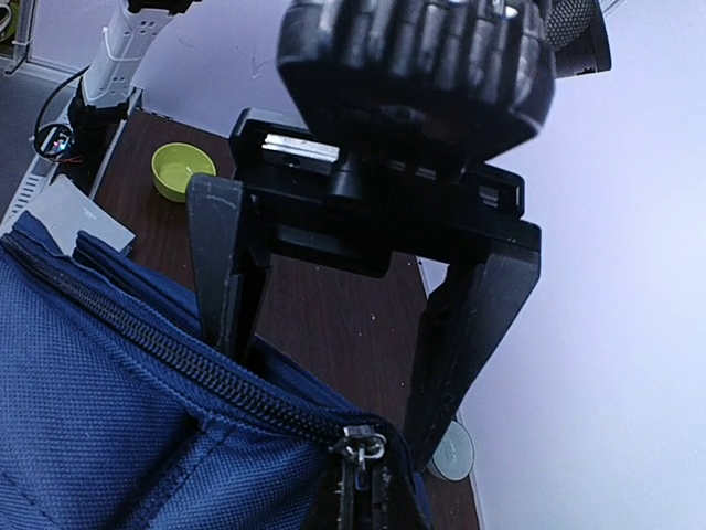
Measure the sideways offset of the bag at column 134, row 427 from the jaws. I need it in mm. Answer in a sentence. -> Taken left-right from the claw, the bag at column 134, row 427 is located 48 mm left.
